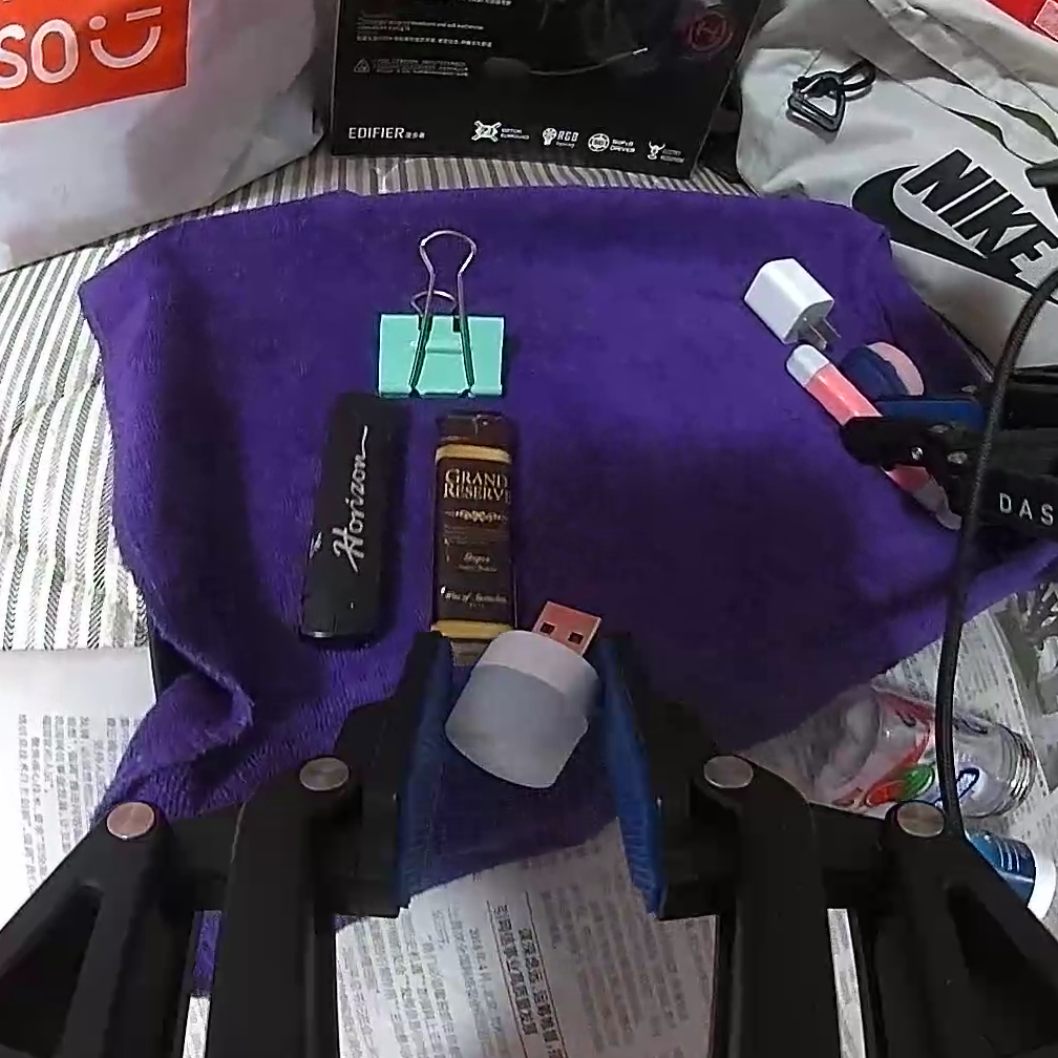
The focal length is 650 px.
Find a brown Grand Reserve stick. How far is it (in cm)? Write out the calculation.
Position in the image: (473, 535)
Opposite edges: (434, 537), (511, 537)
Apparent span = 511 - 434 = 77 px
Physical span ~ 2.1 cm
Distance = focal length * physical span / apparent span = 650 * 2.1 / 77 = 17.7 cm
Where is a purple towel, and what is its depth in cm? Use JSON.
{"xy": [637, 409], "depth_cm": 22.6}
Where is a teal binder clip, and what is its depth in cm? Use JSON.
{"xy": [442, 356], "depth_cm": 20.7}
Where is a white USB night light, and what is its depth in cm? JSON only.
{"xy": [527, 709], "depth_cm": 10.6}
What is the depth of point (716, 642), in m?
0.18
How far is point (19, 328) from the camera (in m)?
0.20
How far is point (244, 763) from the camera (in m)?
0.12
